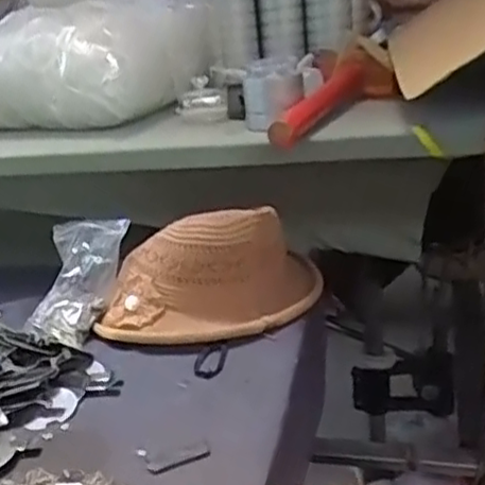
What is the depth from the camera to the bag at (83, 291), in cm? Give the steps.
Opposite edges: (99, 220), (63, 344)
Actual span across the view ~ 14.7 cm
Span in pixels = sqrt((99 - 63)**2 + (344 - 220)**2) = 129 px
Focal length ~ 720 px
Distance from the camera = focal length * actual span / span in pixels = 720 * 14.7 / 129 = 82.0 cm
